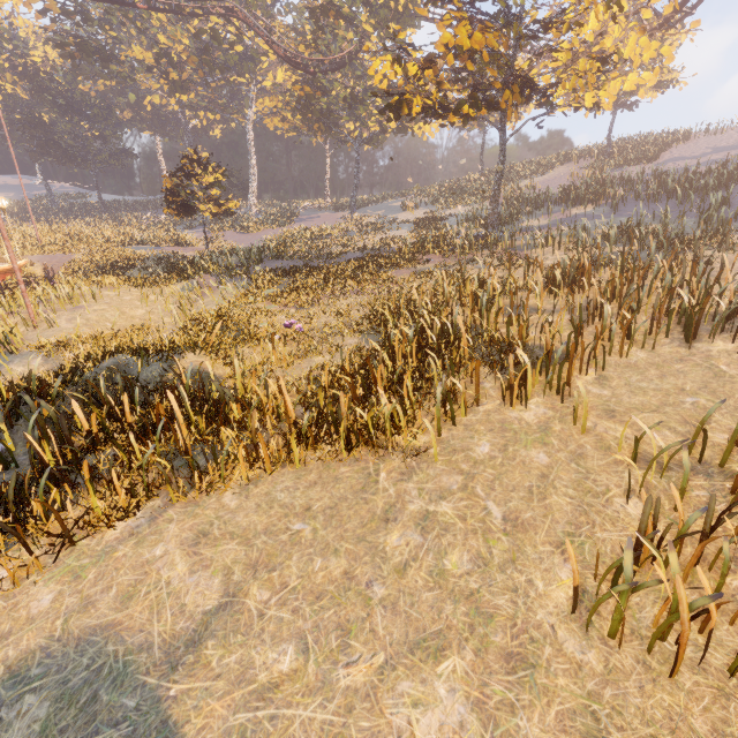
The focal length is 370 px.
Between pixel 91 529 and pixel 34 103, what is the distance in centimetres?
8230

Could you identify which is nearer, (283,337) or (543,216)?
(283,337)

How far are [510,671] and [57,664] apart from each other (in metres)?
4.76

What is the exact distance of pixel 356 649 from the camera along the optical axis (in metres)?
3.90

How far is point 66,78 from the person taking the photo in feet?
165

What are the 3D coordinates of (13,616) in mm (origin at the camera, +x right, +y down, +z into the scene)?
(-4282, 2977, 4441)

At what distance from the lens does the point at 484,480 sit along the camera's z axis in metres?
5.74

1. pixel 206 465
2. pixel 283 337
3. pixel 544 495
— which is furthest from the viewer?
pixel 283 337

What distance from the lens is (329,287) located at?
17.2 m

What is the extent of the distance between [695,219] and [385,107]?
49.3ft

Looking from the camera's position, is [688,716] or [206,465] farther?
[206,465]

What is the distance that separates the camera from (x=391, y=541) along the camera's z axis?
16.5 feet

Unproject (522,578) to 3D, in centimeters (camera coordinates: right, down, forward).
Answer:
(181, 246, 433)

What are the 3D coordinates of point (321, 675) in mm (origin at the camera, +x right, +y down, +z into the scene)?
(-484, 3098, 3734)

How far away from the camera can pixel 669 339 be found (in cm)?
870

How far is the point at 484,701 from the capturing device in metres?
3.38

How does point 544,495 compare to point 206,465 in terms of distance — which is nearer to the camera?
point 544,495

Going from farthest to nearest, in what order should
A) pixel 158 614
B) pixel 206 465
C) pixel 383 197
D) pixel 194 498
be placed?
pixel 383 197 > pixel 206 465 > pixel 194 498 > pixel 158 614

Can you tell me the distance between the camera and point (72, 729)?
350cm

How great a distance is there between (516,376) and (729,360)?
4.60m

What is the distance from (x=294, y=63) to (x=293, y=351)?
1369 inches

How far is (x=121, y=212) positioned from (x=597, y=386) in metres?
74.7

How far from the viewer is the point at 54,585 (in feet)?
15.7
